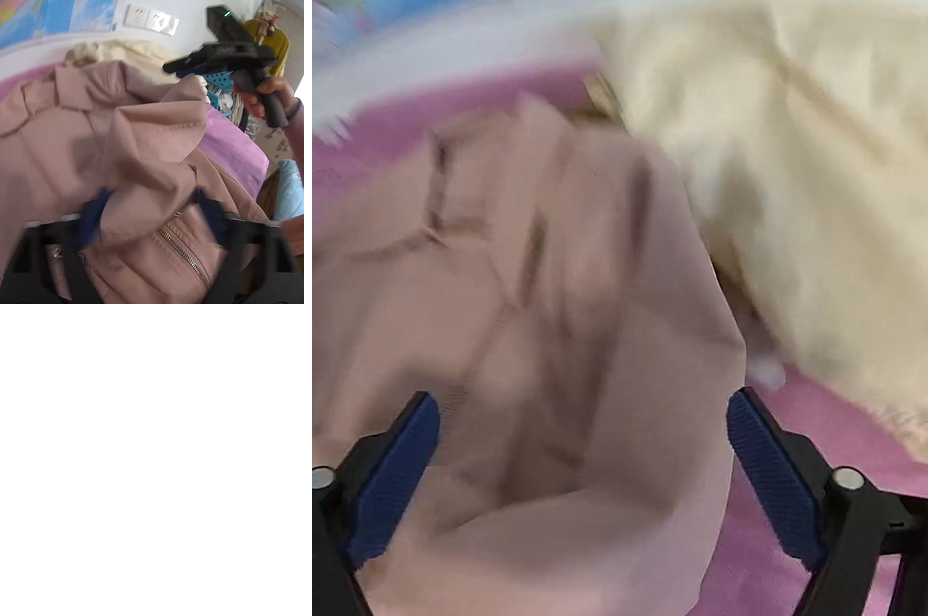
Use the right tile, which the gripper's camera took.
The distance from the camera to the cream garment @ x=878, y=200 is 16.1 cm.
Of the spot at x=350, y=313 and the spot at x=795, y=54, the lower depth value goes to the spot at x=795, y=54.
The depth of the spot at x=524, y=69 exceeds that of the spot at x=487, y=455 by 12.8 cm.
